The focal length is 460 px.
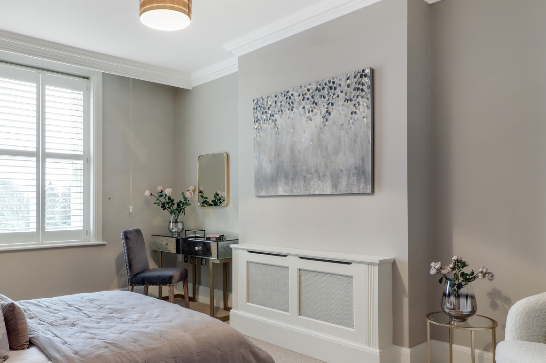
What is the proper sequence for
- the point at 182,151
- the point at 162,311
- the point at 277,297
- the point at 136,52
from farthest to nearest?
the point at 182,151
the point at 136,52
the point at 277,297
the point at 162,311

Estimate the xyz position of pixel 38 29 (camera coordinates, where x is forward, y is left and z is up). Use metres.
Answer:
(3.85, 2.05, 1.32)

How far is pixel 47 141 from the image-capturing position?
4539mm

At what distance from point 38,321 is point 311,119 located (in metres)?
2.43

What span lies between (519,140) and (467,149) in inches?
11.9

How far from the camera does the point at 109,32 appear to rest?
4.01 m

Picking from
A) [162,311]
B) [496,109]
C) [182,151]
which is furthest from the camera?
[182,151]

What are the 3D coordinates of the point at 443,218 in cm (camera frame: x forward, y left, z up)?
(334, -117, -27)

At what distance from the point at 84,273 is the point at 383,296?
10.4ft

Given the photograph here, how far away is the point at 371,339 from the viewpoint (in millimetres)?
3122

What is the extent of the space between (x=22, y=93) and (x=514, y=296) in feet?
15.0

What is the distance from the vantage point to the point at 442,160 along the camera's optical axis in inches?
133

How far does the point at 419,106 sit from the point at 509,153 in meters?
0.64

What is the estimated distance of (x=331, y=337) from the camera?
3349 mm

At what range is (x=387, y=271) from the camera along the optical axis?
10.5ft

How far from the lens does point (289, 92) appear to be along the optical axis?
3.87m

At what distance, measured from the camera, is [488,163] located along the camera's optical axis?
3.18 meters

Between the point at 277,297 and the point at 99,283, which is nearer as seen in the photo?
the point at 277,297

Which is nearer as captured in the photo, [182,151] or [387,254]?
[387,254]

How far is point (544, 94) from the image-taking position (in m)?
3.00

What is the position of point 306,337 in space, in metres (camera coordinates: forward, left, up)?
(3.50, -0.24, -1.21)

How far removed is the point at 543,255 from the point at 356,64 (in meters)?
1.75

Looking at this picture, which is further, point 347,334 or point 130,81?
point 130,81
